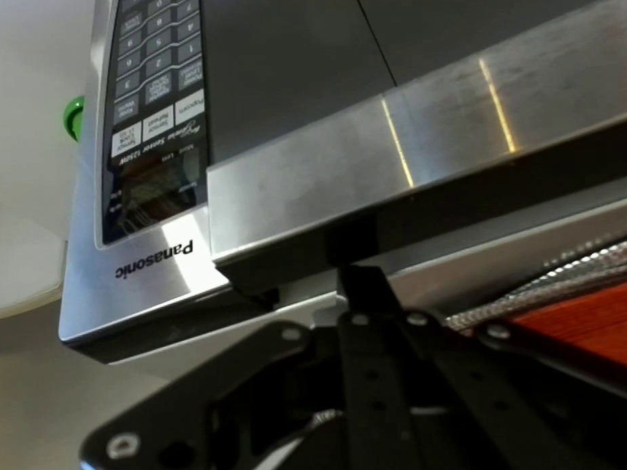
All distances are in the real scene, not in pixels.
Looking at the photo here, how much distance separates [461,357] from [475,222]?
7.0 centimetres

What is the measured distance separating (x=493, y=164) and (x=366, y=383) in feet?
0.26

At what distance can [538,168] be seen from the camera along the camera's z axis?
0.15m

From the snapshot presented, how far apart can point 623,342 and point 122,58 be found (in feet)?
0.95

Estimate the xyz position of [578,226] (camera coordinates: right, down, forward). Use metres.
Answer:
(0.088, -0.003, 0.174)

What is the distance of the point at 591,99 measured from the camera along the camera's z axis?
139 mm

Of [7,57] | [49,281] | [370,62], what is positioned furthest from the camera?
[49,281]

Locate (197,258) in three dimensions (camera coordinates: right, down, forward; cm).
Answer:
(-4.5, 0.9, 18.9)

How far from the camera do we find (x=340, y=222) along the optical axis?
6.12 inches

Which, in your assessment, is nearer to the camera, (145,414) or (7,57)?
(145,414)

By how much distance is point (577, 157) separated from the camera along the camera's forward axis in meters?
0.14

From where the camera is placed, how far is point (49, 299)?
2.160 ft

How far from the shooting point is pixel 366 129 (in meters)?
0.16

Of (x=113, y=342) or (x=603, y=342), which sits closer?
(x=113, y=342)

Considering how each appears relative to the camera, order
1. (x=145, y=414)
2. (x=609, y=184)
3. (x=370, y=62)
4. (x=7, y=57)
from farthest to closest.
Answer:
(x=7, y=57) > (x=370, y=62) > (x=609, y=184) > (x=145, y=414)

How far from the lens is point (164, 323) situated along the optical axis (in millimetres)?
196

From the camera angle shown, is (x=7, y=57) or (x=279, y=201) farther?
(x=7, y=57)

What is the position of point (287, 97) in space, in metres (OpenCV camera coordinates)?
(-0.010, -0.053, 0.190)

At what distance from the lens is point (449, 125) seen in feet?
0.50

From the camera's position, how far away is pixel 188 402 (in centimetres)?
9.4

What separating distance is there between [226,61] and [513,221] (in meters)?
0.13

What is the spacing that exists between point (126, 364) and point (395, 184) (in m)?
0.15

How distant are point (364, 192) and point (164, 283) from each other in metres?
0.09
